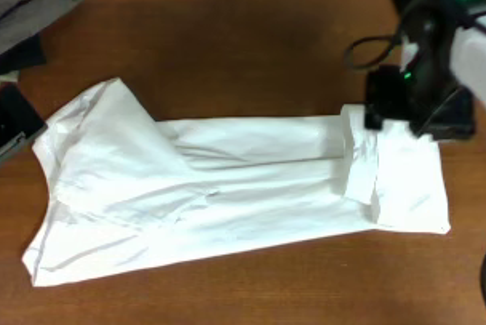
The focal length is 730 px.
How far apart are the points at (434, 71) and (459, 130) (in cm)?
12.3
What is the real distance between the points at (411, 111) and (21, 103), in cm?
40.0
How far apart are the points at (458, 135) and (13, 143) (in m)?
0.456
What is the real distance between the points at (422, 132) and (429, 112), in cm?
3.5
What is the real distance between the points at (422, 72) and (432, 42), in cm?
8.1
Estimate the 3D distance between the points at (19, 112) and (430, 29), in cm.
41.3
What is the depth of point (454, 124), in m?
0.755
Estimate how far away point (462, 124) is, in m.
0.756
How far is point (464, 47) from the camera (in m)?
0.583
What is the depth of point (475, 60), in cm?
57.6
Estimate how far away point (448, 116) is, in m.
0.758
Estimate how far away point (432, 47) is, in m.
0.626
